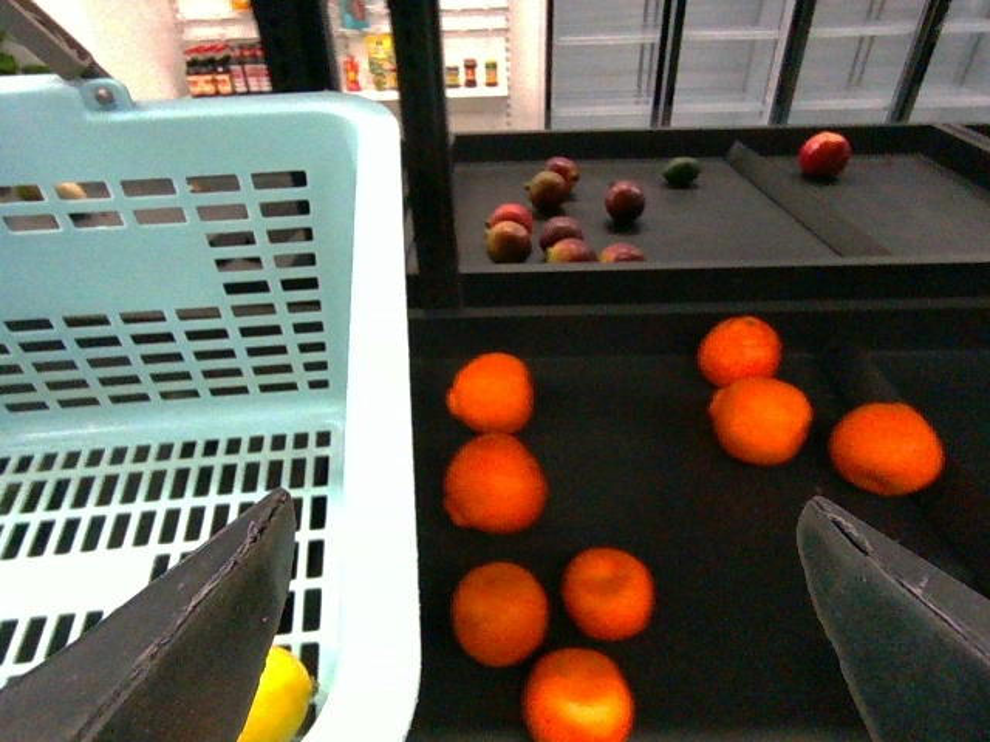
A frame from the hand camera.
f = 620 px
In the left-right direction, the basket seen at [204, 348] is displaced from the claw by 178mm left.
The approach-axis offset between the TCP and the basket is 241mm.
